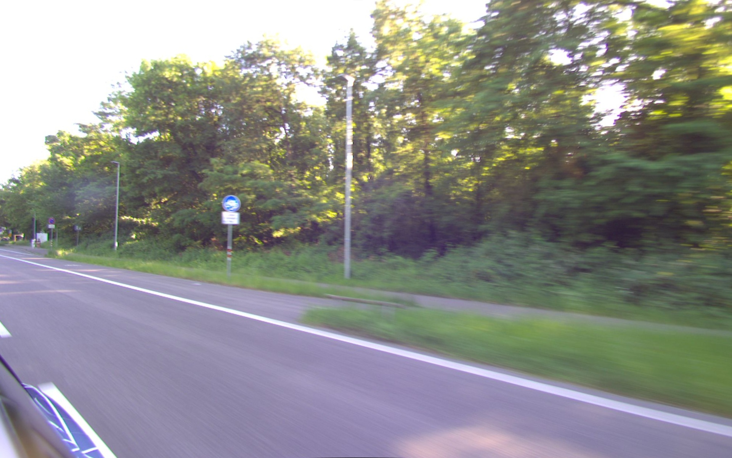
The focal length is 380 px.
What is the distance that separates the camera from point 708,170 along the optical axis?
30.9ft

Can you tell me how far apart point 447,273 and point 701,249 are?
23.6ft

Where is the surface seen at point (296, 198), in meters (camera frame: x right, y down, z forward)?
(-4.32, -1.93, 25.90)

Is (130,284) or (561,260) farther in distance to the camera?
(130,284)

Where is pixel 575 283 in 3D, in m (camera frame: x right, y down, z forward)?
(6.14, 1.56, 10.87)

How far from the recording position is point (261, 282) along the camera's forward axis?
1262cm

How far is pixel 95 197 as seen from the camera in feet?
135

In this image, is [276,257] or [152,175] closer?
[276,257]

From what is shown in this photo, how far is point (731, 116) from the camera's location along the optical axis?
11908 mm

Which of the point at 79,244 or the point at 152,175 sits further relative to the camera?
the point at 79,244

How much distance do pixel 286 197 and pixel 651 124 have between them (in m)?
18.1

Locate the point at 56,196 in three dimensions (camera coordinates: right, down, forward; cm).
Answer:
(-3516, -346, 4395)

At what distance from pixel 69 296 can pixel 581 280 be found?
14.2 m

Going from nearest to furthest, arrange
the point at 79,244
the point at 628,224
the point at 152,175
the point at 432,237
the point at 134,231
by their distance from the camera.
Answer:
the point at 628,224 → the point at 432,237 → the point at 152,175 → the point at 134,231 → the point at 79,244

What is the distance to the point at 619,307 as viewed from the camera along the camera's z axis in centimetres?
928

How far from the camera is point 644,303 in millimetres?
9699

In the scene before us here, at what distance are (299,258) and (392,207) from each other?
18.8 ft

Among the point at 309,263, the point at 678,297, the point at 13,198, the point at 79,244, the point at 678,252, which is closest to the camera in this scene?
the point at 678,297

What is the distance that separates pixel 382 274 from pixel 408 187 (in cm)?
467

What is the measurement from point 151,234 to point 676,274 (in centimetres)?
3876

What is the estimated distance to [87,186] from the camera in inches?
1751

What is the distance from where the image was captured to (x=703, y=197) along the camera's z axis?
11.5 m

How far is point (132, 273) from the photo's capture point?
1844 cm
